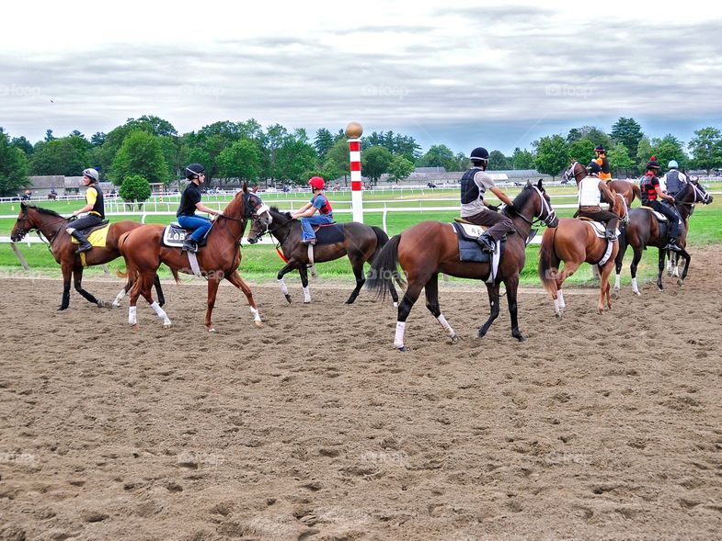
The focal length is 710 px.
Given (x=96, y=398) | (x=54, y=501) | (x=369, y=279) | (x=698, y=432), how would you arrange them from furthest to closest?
(x=369, y=279), (x=96, y=398), (x=698, y=432), (x=54, y=501)

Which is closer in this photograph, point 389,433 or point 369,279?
point 389,433

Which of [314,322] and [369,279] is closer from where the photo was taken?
[369,279]

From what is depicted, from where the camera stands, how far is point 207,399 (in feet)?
23.8

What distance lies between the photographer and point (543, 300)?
12294 mm

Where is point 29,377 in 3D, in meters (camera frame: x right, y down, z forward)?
(-3.78, 1.23, 8.15)

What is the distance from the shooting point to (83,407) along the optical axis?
7.04 metres

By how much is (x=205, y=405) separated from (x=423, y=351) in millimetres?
3042

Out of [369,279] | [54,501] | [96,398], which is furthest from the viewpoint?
[369,279]

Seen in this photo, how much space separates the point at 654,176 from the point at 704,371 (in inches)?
273

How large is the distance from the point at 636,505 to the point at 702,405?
2.45m

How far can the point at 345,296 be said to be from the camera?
1342cm

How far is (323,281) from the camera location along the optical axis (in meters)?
15.2

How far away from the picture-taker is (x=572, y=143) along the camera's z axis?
47.0 m

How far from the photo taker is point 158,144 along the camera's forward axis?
71.0m

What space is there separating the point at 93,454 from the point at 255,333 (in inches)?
178

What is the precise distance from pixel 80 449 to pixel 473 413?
11.2 feet

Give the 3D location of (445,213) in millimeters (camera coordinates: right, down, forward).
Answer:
(3902, -2629, 32781)

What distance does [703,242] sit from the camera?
17.5m

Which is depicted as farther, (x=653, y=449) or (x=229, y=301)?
(x=229, y=301)

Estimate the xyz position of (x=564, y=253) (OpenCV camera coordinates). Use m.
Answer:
(3.17, -0.26, 11.06)

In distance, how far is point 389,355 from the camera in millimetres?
8818

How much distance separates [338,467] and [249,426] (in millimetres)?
1295
